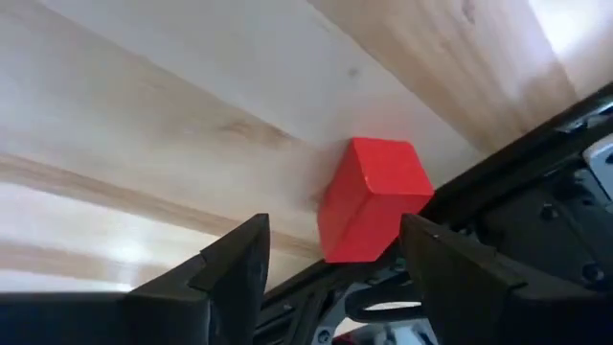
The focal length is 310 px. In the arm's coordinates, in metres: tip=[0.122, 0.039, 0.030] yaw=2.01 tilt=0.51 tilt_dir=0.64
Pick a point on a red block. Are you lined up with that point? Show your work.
Red block: pixel (379, 188)
Where the gripper would land: (324, 143)
Gap right in the picture ~ 0.016 m
Gap up in the picture ~ 0.002 m
Picture right, in the arm's axes = (cos(yaw), sin(yaw)) = (cos(2.01), sin(2.01)) = (-0.425, 0.905)
Picture up, in the arm's axes = (-sin(yaw), cos(yaw)) = (-0.905, -0.425)
Move = gap right * picture right + gap up * picture up = 0.016 * (-0.425, 0.905) + 0.002 * (-0.905, -0.425) = (-0.009, 0.014) m
Target = tip + move = (0.122, 0.039) + (-0.009, 0.014) = (0.113, 0.053) m
Length of the move = sqrt((-0.009)**2 + 0.014**2) = 0.017 m
Lined up (within 0.02 m)? 0.017 < 0.02, so yes
